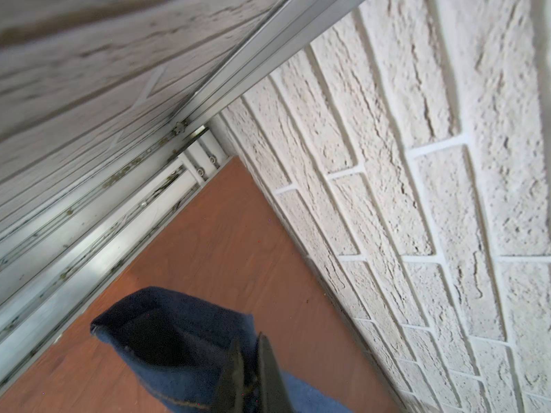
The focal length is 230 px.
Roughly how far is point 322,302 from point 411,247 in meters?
0.213

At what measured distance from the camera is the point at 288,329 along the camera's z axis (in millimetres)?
388

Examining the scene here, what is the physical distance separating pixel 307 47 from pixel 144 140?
21.3 centimetres

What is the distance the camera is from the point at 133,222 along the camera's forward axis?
0.246 metres

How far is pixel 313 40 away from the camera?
221 millimetres

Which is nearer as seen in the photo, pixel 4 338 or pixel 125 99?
pixel 125 99

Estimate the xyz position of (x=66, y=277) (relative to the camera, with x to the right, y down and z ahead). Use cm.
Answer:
(-19.9, 6.3, 19.8)

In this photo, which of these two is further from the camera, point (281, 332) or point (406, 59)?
point (281, 332)

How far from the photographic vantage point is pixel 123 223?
0.242m

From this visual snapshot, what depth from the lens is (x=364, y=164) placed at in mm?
275

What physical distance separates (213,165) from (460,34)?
0.911 ft

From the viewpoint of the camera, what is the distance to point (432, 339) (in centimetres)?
41.9

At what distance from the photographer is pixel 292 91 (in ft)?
0.849

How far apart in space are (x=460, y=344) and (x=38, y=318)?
1.824 feet

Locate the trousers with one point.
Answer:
[176, 343]

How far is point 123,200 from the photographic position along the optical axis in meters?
0.250

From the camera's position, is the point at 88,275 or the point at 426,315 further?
the point at 426,315

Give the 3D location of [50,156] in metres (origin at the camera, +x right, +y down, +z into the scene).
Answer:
(-0.126, -0.026, 0.117)
